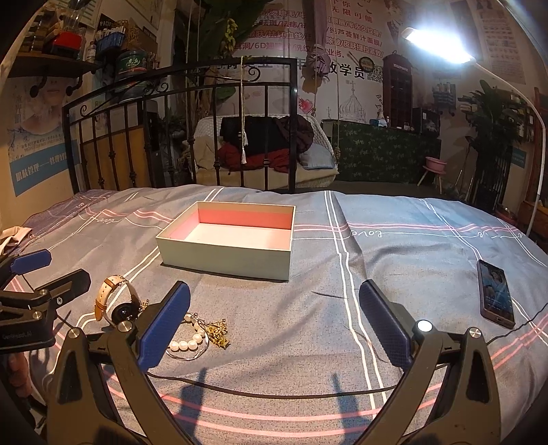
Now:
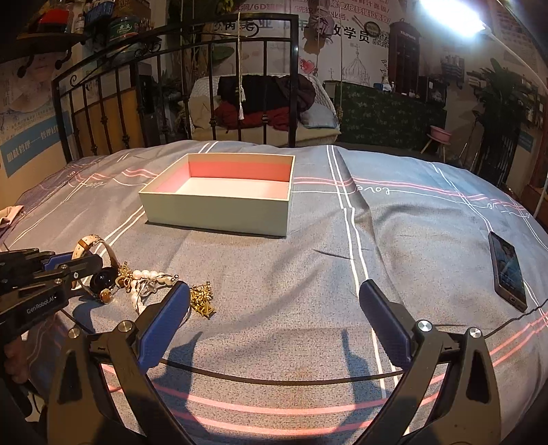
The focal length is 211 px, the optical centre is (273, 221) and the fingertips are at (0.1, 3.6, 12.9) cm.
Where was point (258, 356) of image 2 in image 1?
[268, 377]
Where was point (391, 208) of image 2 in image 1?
[382, 251]
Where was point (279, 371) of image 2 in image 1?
[285, 388]
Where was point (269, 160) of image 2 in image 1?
[272, 210]
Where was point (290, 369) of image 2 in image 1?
[294, 386]
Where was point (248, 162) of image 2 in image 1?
[253, 211]
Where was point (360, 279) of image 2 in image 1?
[352, 315]
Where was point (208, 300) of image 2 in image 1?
[223, 334]
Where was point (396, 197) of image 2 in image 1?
[387, 240]
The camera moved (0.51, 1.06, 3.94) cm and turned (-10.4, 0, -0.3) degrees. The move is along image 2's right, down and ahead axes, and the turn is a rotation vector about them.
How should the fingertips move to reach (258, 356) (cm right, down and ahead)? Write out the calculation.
Match in image 1: (268, 377)
Lens distortion: too large to triangulate
Depth by eye ≈ 11.7 cm
Right of the camera ≈ -0.9 cm
Down from the camera ≈ 8.9 cm
Offset = (right, down, depth) − fingertips = (-0.9, 8.9, 11.7) − (0.1, 3.6, 12.9) = (-1.0, 5.3, -1.2) cm
If I closed now, would that point be between the fingertips? no
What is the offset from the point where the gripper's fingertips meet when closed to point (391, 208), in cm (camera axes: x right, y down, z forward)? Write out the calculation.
Match in image 1: (382, 251)
Lens distortion: too large to triangulate
Depth by eye ≈ 26.6 cm
Right of the camera ≈ 16.8 cm
Down from the camera ≈ -1.8 cm
Offset = (right, down, depth) − fingertips = (16.8, -1.8, 26.6) − (0.1, 3.6, 12.9) = (16.7, -5.4, 13.7) cm
If I closed now, would that point be between the fingertips? no
